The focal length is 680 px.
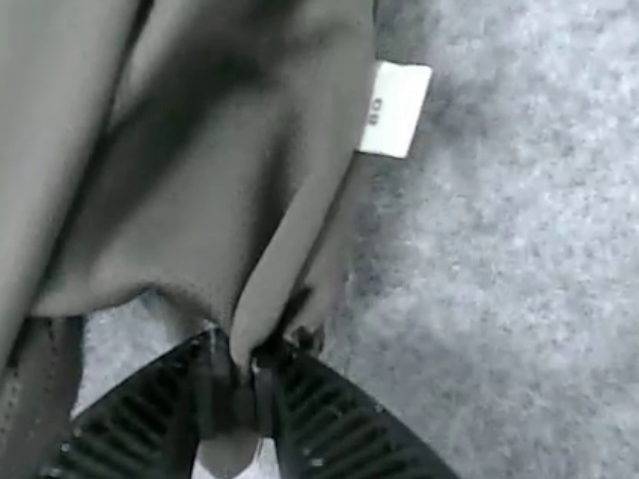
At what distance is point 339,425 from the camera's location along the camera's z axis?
0.326 ft

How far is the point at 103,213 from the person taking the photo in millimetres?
149

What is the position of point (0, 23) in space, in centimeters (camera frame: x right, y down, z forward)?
(-6.6, -4.5, 13.9)

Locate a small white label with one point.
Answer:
(392, 110)

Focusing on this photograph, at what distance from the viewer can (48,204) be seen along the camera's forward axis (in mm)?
140

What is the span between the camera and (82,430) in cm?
9.6

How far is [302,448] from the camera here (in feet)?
0.314

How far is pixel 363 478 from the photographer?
0.090m

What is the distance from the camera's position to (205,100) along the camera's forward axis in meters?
0.147

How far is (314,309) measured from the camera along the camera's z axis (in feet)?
0.459

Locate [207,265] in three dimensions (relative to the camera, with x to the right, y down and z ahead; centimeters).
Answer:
(-2.3, 0.5, 14.1)

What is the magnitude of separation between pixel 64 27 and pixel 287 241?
2.45 inches

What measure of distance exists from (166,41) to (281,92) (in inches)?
1.03

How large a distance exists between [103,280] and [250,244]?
3.5cm

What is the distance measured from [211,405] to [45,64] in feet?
0.252
